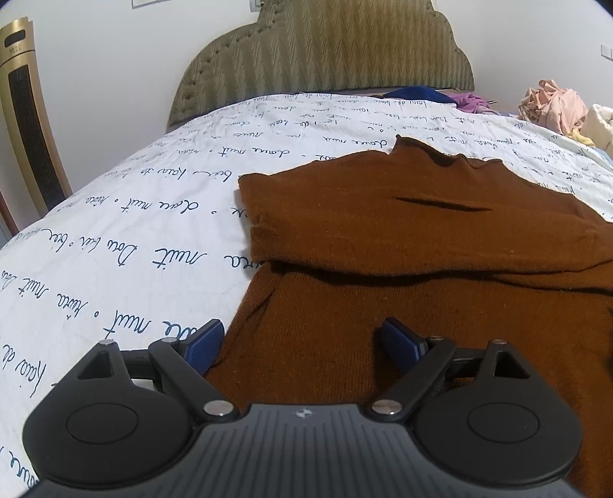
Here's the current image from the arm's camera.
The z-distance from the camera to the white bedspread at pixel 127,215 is 244 millimeters.
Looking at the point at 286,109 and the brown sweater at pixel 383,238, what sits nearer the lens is the brown sweater at pixel 383,238.
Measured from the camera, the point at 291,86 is 1001 millimeters away.
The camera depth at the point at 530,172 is 316 millimeters.
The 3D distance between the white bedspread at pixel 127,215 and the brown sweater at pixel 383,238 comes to 237 millimeters.
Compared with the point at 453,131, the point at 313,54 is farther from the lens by 527 millimeters.
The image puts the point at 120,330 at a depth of 148 millimeters.
